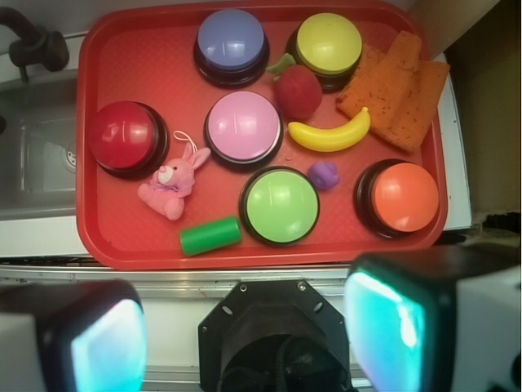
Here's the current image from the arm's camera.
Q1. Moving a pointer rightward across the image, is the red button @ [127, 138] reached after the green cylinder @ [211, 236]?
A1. no

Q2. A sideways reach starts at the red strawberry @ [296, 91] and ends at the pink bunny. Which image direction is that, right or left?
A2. left

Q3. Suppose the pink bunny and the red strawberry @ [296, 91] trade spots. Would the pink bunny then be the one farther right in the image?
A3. yes

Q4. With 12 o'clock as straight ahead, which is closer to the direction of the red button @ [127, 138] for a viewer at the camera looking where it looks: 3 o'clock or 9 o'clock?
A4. 9 o'clock

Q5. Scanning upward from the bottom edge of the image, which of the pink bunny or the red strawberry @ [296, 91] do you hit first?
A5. the pink bunny

